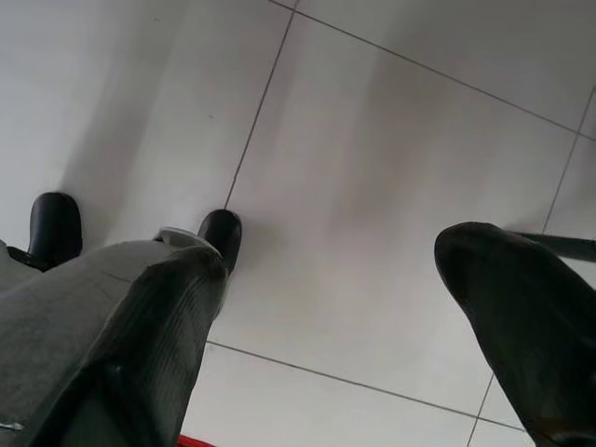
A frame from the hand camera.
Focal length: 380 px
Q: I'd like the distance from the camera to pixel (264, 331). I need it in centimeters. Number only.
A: 63.6
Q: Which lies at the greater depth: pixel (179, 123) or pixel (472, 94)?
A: pixel (472, 94)
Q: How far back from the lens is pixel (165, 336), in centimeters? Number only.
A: 6.4
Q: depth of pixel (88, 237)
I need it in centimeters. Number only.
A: 59.3
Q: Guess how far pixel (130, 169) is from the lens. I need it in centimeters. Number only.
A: 60.2
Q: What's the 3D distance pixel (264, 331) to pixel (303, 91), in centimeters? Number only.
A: 41.2
